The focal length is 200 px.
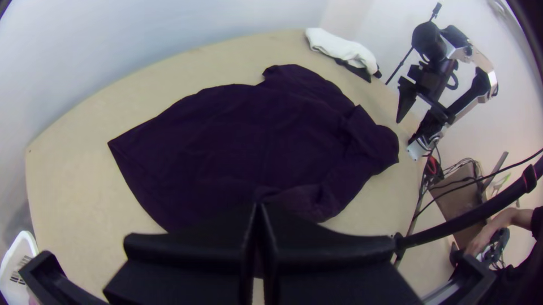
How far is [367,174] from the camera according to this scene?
1.171 feet

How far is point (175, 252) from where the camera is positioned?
0.038 m

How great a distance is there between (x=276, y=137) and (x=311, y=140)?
0.075m

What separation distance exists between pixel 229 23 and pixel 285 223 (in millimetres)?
713

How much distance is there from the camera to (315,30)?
67.3 centimetres

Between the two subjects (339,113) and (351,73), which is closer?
(339,113)

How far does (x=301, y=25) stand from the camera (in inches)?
33.85

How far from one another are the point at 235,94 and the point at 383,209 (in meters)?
0.415

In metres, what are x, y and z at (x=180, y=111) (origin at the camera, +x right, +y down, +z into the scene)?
(-0.155, -0.089, 0.361)

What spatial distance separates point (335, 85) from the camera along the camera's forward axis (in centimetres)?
51.6

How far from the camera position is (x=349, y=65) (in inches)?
25.72

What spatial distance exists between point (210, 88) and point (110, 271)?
420mm

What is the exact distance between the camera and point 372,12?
4.150ft

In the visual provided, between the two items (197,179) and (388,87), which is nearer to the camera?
(197,179)

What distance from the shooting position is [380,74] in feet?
2.261

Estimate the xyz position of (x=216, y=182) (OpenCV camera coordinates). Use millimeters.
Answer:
(-65, 42, 304)

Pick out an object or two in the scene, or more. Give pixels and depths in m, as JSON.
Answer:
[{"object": "dark shirt", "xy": [243, 135], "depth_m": 0.352}]

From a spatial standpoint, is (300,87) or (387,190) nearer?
(387,190)
